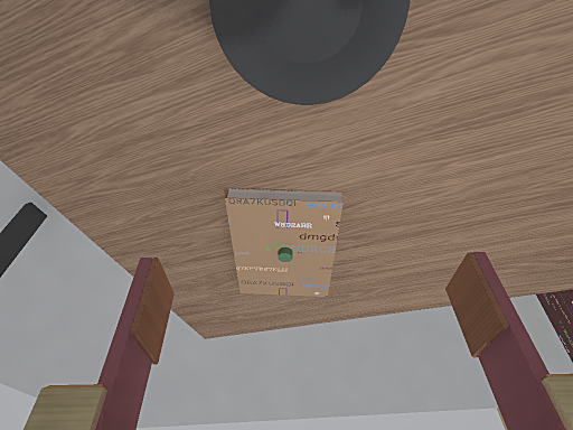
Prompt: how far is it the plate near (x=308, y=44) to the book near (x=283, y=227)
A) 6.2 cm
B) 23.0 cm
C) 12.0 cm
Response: B

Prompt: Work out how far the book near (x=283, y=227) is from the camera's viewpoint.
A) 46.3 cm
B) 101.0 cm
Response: A

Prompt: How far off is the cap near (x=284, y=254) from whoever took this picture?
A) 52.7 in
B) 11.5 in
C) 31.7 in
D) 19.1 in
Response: D

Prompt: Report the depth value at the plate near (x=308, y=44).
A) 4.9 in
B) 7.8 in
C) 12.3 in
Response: C

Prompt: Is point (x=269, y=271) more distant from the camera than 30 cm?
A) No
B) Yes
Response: B

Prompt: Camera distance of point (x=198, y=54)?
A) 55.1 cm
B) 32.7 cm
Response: B

